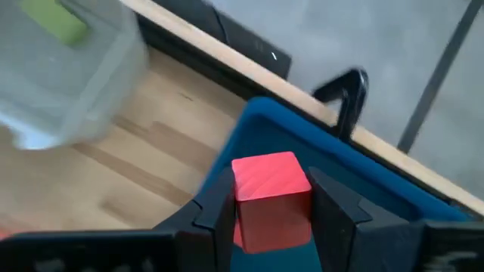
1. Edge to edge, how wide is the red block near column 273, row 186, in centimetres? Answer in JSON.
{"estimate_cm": 2.7}
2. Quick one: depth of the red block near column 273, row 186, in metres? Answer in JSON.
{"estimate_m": 0.093}
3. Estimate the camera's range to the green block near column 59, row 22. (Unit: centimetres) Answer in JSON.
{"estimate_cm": 25.3}
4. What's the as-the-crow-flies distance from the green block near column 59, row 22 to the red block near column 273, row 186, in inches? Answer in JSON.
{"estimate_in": 11.6}
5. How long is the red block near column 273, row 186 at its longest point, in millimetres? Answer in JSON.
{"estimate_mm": 40}
